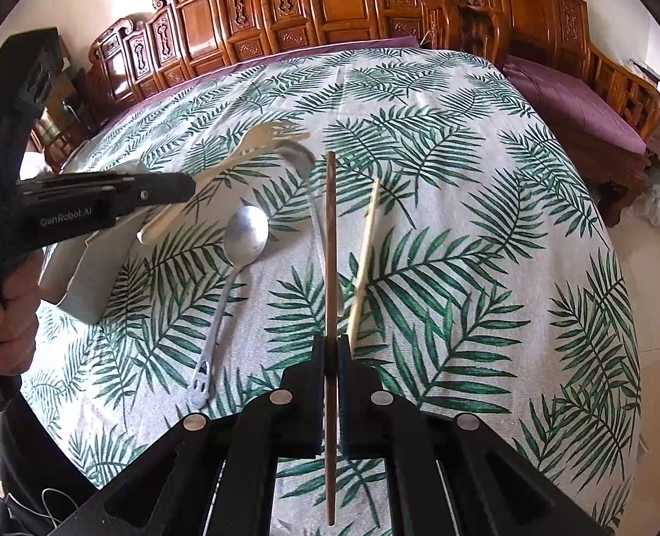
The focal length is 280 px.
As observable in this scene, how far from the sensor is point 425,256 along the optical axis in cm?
19.3

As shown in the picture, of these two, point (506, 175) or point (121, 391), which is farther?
point (506, 175)

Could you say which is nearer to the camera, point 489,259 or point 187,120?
point 489,259

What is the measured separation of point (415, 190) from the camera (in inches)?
8.93

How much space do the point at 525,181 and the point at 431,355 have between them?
20.1 centimetres

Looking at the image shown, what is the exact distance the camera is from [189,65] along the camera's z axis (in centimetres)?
102.0

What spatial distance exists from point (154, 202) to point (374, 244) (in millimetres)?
154

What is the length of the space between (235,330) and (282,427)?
0.130m

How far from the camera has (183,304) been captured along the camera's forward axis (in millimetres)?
208

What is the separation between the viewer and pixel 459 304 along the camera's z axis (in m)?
0.170

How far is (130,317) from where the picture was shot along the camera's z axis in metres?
0.212

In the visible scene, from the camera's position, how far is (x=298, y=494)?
4.89 inches

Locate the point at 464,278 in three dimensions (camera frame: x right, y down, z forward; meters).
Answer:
(0.095, 0.007, 0.178)

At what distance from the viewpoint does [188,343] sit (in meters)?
0.188

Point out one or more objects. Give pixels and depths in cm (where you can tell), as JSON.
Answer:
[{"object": "dark brown chopstick", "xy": [331, 242]}, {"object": "metal ladle", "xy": [301, 157]}, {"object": "metal spoon", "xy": [242, 247], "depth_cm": 21.9}]

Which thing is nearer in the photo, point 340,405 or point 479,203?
point 340,405

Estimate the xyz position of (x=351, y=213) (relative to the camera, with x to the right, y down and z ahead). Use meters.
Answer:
(0.018, -0.045, 0.225)

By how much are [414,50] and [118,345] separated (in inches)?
27.21
